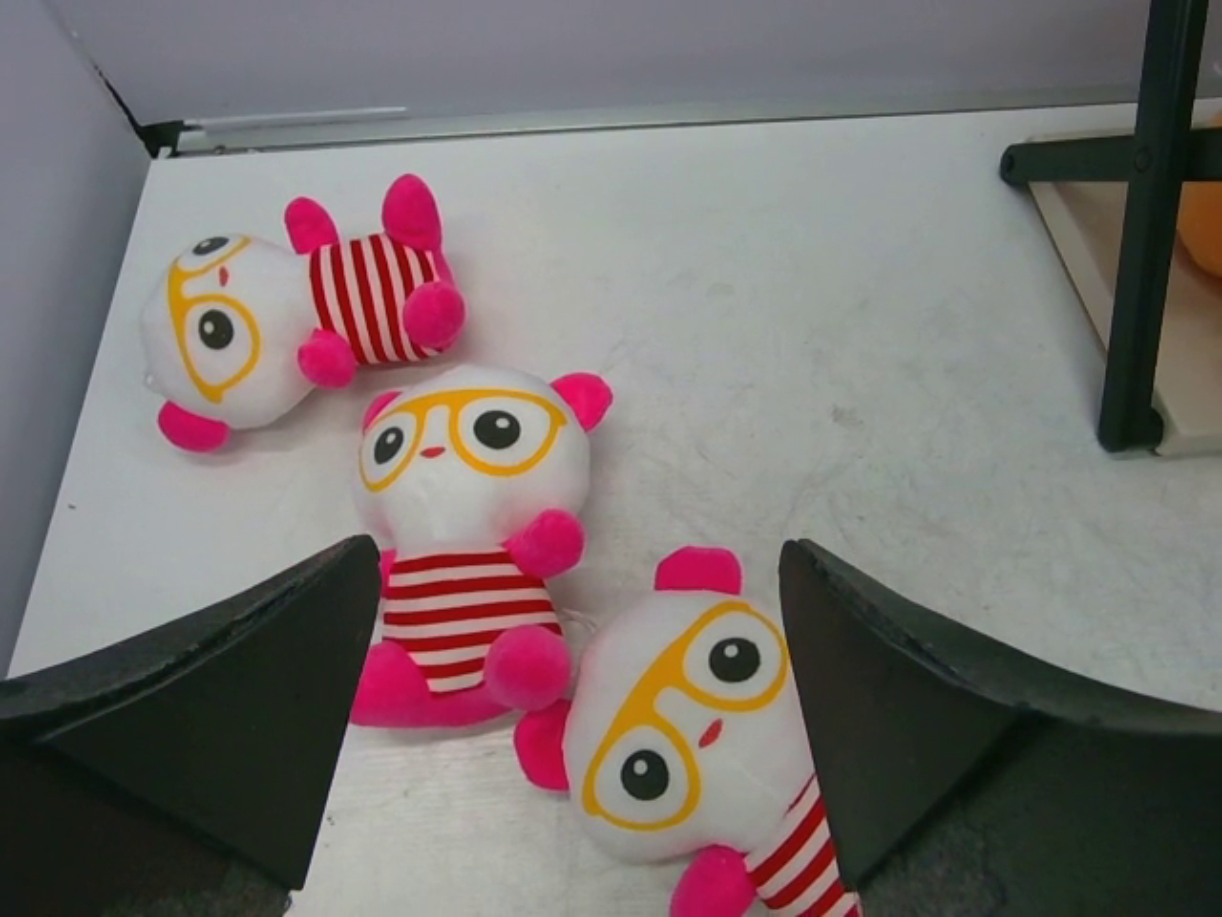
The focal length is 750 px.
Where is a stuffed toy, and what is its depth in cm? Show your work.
Pixel: (252, 323)
Edge pixels: (149, 370), (441, 244)
Apparent span = sqrt((441 - 149)^2 + (370 - 244)^2) = 318 px
Actual span ≈ 17.9 cm
Distance = focal length * actual span / apparent span = 750 * 17.9 / 318 = 42.2 cm
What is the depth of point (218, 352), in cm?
40.5
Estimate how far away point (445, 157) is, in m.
0.561
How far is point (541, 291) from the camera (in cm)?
50.3
